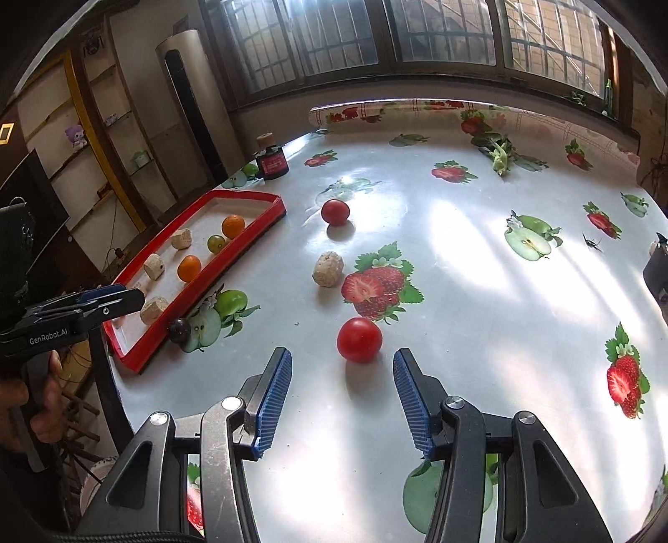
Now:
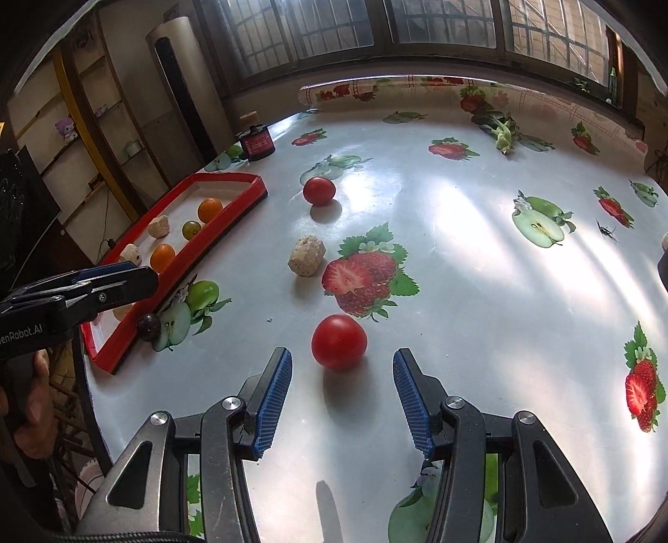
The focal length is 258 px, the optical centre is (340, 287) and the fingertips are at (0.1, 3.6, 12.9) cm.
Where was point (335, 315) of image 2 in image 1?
[356, 318]
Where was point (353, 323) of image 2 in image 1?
[371, 324]
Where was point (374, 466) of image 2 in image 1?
[390, 443]
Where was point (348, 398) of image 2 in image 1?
[367, 385]
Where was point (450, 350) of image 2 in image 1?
[451, 347]
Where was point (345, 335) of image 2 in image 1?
[364, 334]
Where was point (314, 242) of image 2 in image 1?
[334, 258]
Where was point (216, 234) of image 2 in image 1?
[241, 248]
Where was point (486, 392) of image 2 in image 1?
[481, 382]
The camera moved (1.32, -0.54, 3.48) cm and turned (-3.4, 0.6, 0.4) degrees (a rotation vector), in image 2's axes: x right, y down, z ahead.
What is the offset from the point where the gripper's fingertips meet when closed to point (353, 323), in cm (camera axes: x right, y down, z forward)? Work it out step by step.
In image 1: (371, 324)
Lens distortion: too large to triangulate
Depth by eye ≈ 14.7 cm
Right of the camera = (x - centre x) * depth / focal length = (353 - 340) * 14.7 / 258 = 0.7 cm
Down from the camera = (y - centre y) * depth / focal length = (323 - 287) * 14.7 / 258 = 2.1 cm
Offset = (right, down, depth) - fingertips = (0.7, 2.1, 14.7) - (0.1, 3.6, 12.9) = (0.6, -1.5, 1.8) cm
If I closed now, would that point be between the fingertips? no
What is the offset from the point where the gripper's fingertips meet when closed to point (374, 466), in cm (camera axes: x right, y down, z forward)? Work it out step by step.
In image 1: (390, 443)
Lens distortion: too large to triangulate
Depth by eye ≈ 11.6 cm
Right of the camera ≈ 1.9 cm
Down from the camera ≈ 9.8 cm
Offset = (right, down, depth) - fingertips = (1.9, 9.8, 11.6) - (0.1, 3.6, 12.9) = (1.8, 6.2, -1.3) cm
If I closed now, would that point be between the fingertips? no
